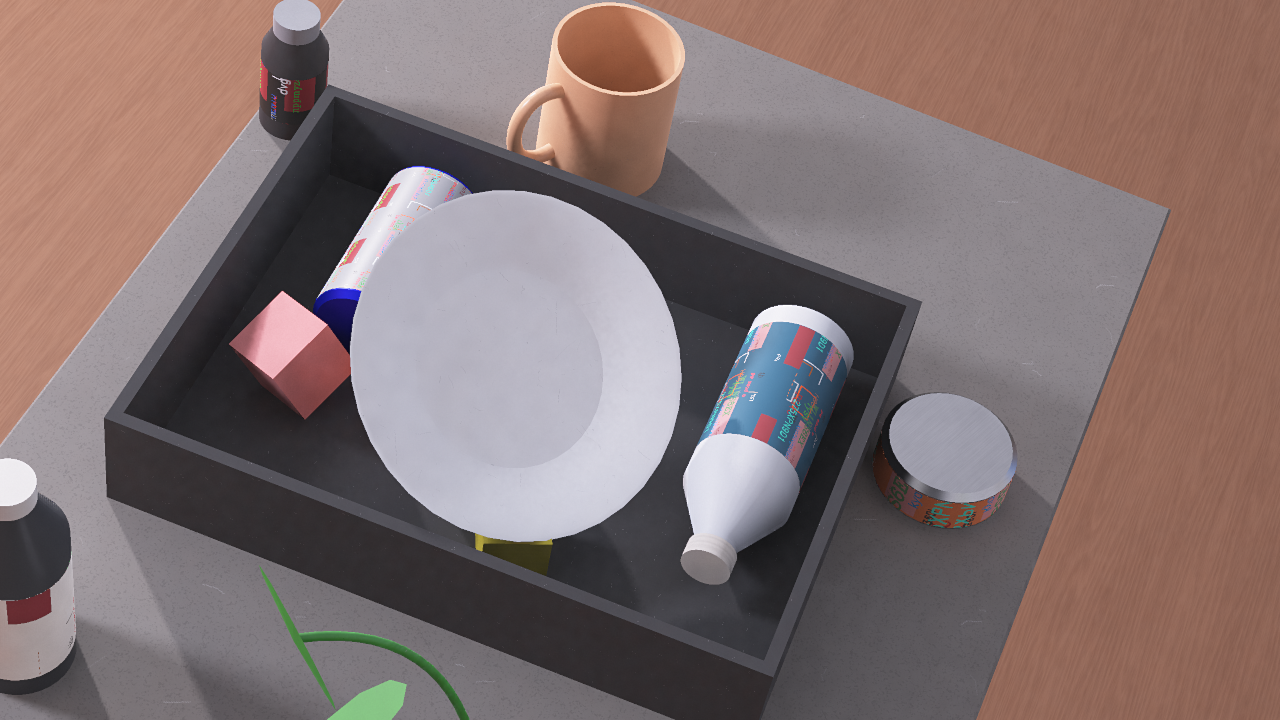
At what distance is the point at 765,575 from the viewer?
4.904 ft

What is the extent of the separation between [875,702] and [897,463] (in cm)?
15.4

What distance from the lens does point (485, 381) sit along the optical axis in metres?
1.456

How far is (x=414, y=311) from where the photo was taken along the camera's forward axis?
144.1 centimetres

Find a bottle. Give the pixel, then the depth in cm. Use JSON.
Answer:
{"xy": [292, 67], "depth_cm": 161.9}

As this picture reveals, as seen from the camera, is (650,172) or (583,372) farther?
(650,172)

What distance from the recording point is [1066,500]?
2635mm

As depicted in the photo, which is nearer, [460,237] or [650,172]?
[460,237]

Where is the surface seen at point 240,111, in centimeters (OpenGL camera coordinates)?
(-44.7, 27.8, -282.4)

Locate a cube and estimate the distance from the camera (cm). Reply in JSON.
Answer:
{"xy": [293, 354], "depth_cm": 147.6}

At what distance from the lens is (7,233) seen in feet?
8.739

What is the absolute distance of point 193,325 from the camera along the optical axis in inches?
58.37

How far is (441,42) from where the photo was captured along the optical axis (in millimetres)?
1749

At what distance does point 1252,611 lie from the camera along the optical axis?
8.453ft

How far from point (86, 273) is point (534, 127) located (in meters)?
1.067

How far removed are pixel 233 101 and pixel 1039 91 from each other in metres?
0.958

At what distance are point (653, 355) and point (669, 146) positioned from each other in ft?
0.872

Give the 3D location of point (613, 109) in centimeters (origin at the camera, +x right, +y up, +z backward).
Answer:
(-1.7, 16.0, -160.8)

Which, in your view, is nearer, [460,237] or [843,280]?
[460,237]
